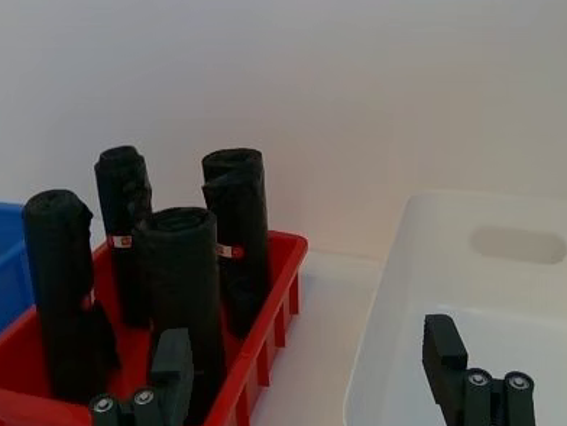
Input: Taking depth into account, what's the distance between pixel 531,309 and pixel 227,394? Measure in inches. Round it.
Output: 12 inches.
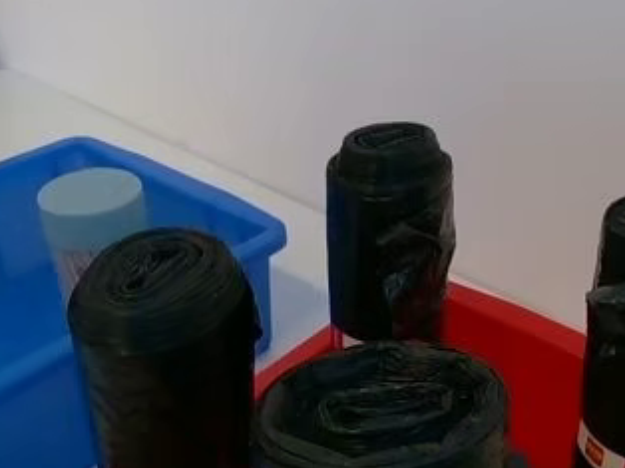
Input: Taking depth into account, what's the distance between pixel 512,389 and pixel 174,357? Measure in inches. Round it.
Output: 8 inches.
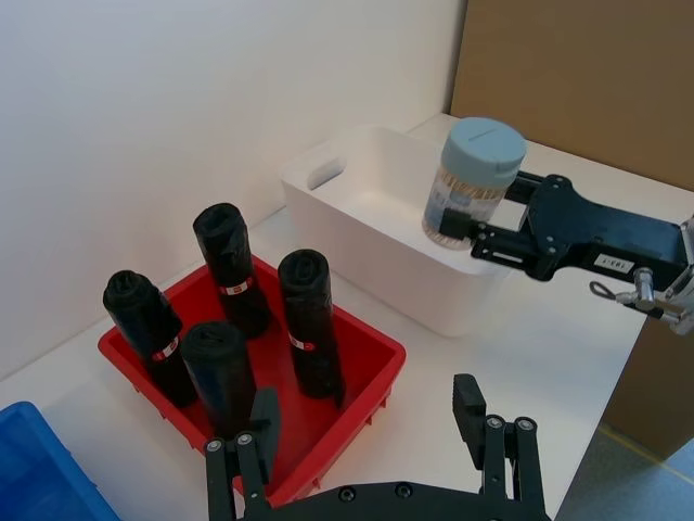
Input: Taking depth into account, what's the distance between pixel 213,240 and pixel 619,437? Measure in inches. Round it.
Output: 46 inches.
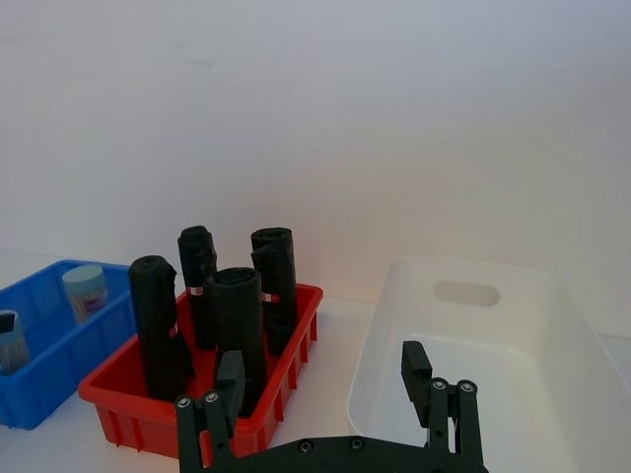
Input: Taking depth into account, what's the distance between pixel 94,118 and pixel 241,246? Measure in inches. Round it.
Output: 12 inches.
